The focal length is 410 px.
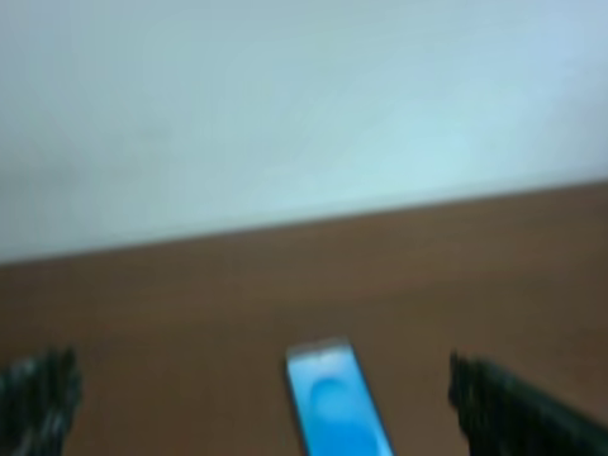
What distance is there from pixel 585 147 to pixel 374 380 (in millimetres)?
498

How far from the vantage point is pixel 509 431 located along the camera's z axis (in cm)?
8.2

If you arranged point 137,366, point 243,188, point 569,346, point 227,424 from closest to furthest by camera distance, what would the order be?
point 227,424
point 137,366
point 569,346
point 243,188

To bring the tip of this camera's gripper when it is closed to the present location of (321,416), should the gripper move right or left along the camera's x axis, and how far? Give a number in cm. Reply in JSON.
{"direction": "right", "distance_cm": 2.4}

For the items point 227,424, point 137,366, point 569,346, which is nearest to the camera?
point 227,424

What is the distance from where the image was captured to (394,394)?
42.0 cm

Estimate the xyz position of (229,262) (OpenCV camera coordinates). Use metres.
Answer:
(-0.100, 0.047, 0.547)

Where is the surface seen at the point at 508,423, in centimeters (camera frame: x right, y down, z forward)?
(4.0, 3.8, 8.3)

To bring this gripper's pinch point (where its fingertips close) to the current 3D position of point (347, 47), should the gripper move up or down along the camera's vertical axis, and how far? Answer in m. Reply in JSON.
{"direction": "up", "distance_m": 0.236}

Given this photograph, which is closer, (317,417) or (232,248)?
(317,417)

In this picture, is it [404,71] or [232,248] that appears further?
[232,248]

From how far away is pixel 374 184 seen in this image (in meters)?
0.61

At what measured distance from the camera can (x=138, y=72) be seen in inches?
16.95

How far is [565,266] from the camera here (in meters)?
0.55

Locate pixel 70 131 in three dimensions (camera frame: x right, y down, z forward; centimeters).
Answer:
(-27.0, -11.2, 45.5)

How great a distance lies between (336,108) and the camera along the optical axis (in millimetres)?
515

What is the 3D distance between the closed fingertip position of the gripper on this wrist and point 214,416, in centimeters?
34.9

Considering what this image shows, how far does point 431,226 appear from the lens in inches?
23.68

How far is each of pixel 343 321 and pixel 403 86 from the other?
0.29 m

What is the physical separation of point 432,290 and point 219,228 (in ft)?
0.99

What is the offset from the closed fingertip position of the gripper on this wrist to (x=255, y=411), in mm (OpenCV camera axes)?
(-41, 148, 309)

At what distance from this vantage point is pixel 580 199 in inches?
25.50

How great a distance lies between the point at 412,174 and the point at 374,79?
0.17 m

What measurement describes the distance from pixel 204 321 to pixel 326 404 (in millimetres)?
170

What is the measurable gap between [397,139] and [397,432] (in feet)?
1.18

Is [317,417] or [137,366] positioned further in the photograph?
[137,366]

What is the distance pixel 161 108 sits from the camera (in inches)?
18.20
